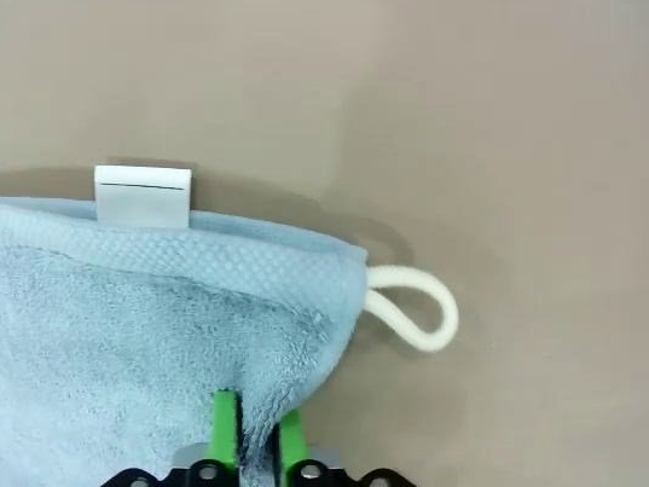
Tell me the width of the small white label at pixel (137, 196) in the real world. A rough figure will do. -> 18 millimetres.
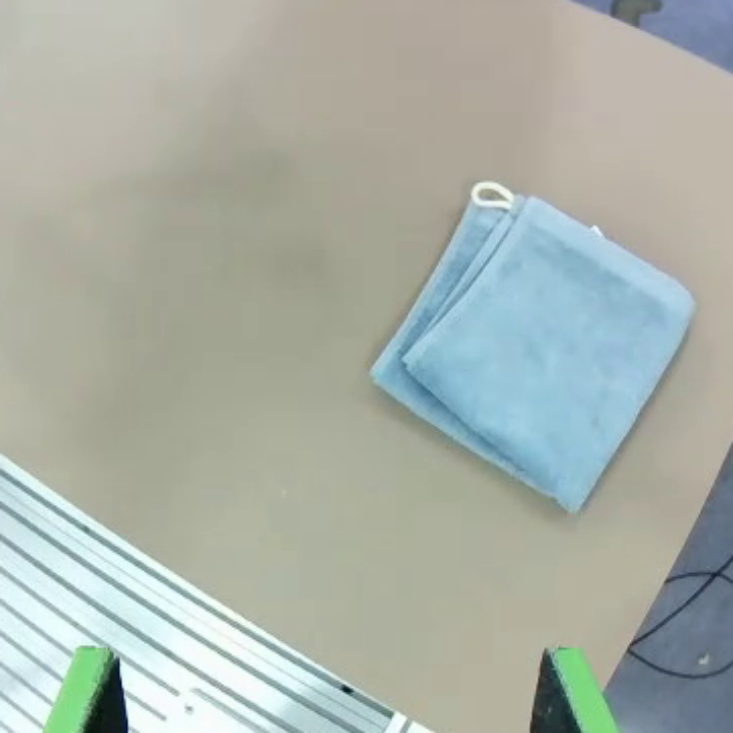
Tell me the width of the light blue towel at pixel (537, 344) in the real world. A rough figure will do. -> 179 millimetres.
